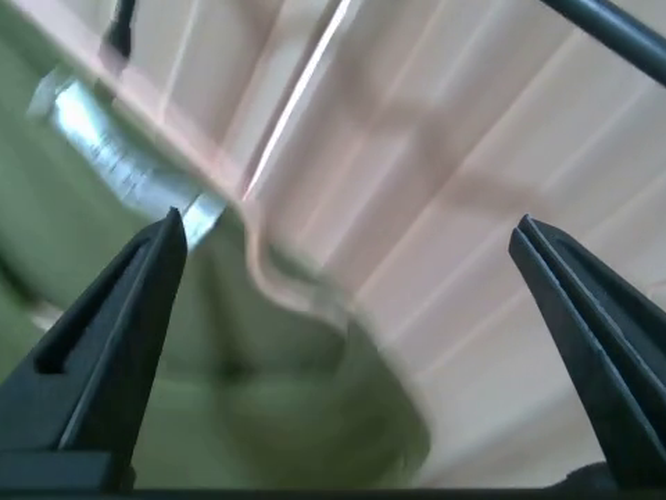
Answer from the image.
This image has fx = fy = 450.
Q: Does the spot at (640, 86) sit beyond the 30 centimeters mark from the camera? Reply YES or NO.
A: YES
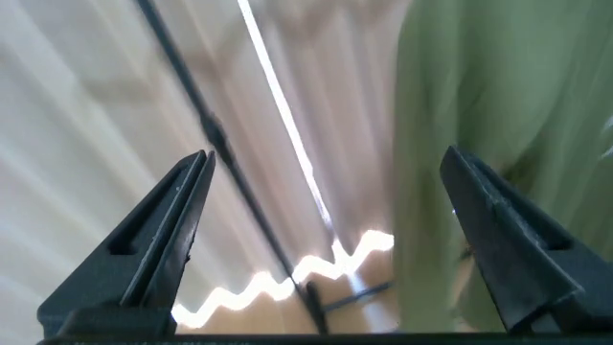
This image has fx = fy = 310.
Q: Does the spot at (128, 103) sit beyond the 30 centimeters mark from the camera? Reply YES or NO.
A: YES
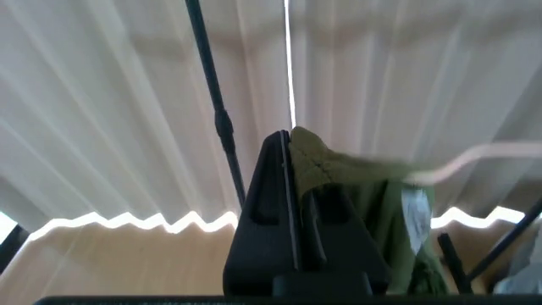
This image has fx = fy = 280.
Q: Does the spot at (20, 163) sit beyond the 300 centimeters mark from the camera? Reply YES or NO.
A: NO
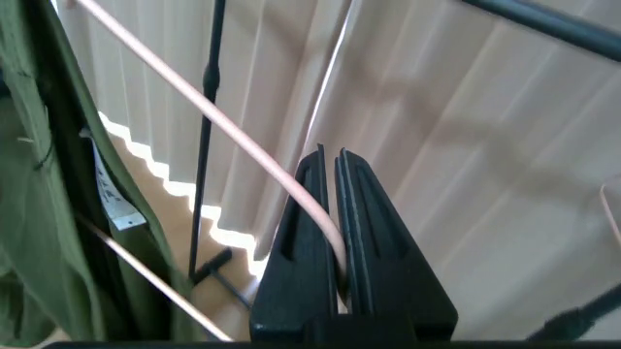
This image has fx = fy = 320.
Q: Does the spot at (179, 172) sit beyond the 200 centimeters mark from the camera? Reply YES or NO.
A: NO
